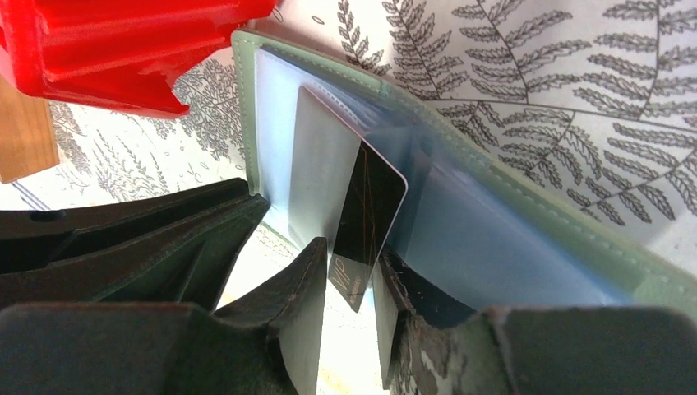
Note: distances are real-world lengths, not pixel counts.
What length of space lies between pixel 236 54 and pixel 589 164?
121mm

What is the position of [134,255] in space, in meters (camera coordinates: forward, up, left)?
(0.126, -0.019, 0.077)

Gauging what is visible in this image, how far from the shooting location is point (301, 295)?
86mm

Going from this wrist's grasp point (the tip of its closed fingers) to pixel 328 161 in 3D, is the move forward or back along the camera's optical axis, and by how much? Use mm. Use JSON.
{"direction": "back", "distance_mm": 24}

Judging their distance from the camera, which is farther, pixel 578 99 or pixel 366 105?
pixel 366 105

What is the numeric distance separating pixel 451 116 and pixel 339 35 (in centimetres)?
4.5

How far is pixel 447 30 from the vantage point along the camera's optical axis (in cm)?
9.7

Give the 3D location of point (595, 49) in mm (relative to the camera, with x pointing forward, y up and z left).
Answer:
(81, 35, -56)

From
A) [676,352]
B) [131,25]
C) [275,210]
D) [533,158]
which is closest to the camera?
[676,352]

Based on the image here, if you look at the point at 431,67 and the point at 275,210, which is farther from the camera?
the point at 275,210

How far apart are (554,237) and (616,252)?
0.57 inches

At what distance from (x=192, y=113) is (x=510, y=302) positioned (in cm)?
17.2

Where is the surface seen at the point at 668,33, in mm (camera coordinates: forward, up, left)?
(73, 35, -66)

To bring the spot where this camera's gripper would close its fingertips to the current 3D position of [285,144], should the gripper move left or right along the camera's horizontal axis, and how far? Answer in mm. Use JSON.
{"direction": "left", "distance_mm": 25}

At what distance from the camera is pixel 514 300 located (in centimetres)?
11.0

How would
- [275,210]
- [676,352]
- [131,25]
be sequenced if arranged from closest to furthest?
1. [676,352]
2. [131,25]
3. [275,210]

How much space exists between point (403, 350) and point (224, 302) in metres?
0.242

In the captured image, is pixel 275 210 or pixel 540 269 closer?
pixel 540 269

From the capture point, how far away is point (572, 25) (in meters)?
0.081

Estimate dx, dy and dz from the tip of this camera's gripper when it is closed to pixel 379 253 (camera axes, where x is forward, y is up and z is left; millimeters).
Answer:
(-28, 1, -10)

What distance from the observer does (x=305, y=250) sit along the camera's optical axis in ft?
0.413

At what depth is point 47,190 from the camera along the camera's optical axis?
1.557ft

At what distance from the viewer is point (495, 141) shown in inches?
4.11

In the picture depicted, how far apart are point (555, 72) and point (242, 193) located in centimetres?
13.6

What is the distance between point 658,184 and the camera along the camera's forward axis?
8.7cm

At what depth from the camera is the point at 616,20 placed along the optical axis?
7.7 centimetres

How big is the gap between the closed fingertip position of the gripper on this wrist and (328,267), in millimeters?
14
